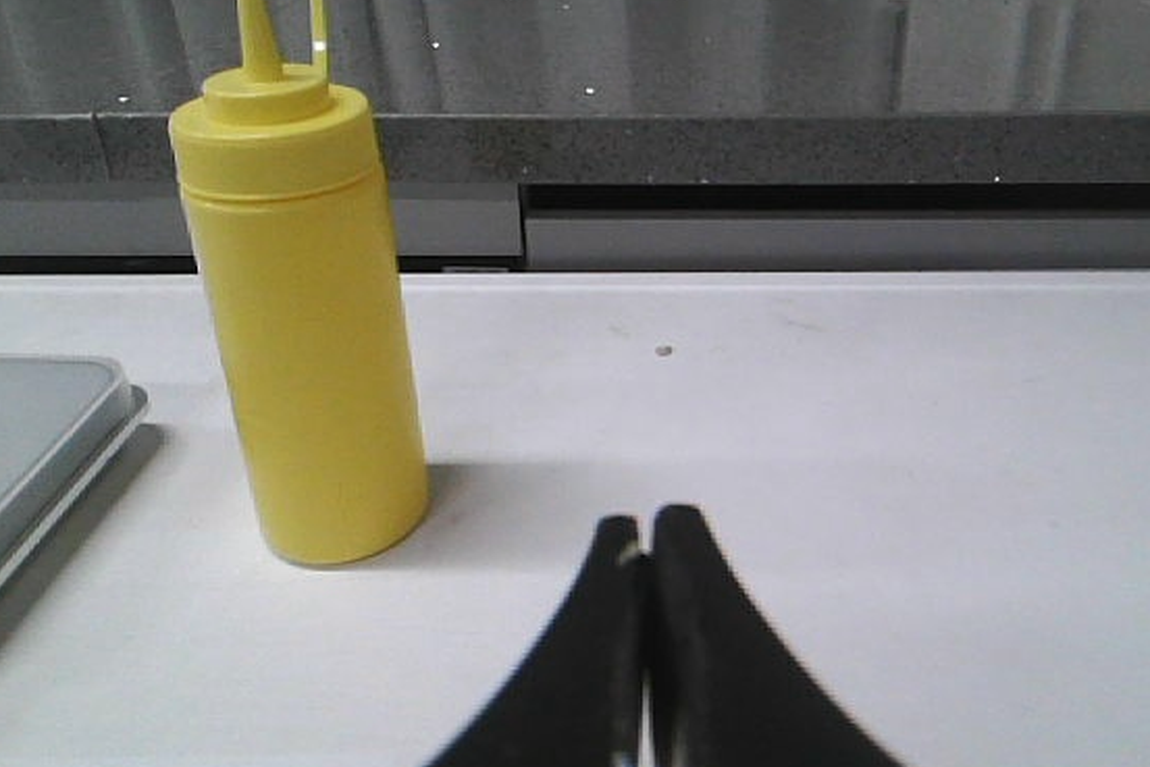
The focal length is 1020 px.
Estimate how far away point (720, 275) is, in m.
0.589
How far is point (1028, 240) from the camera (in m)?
0.593
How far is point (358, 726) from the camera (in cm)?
31.2
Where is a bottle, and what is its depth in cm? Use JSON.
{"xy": [283, 181], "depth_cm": 30.3}
